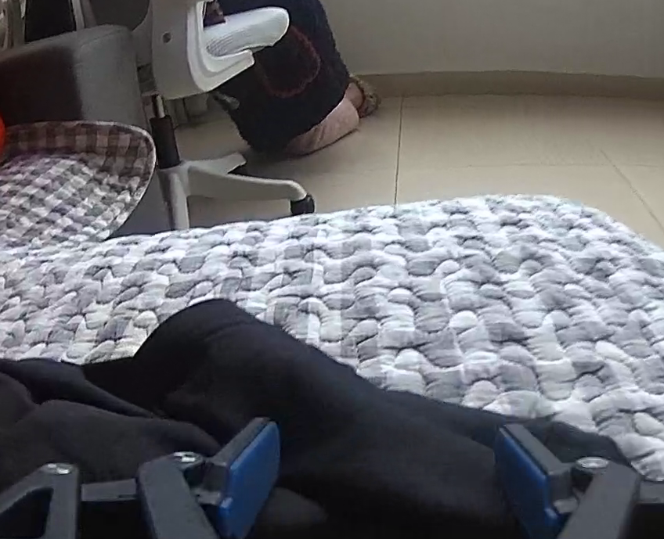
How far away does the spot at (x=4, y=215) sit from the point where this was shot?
The camera depth at the spot at (x=4, y=215) is 0.53 m.
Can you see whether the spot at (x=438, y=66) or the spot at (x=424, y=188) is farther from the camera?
Of the pair the spot at (x=438, y=66) and the spot at (x=424, y=188), the one farther out is the spot at (x=438, y=66).
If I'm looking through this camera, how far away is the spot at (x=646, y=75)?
The spot at (x=646, y=75) has a depth from the camera of 1.84 m.
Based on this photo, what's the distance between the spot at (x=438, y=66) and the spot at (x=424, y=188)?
A straight line from the spot at (x=438, y=66) to the spot at (x=424, y=188) would be 0.86 m long.
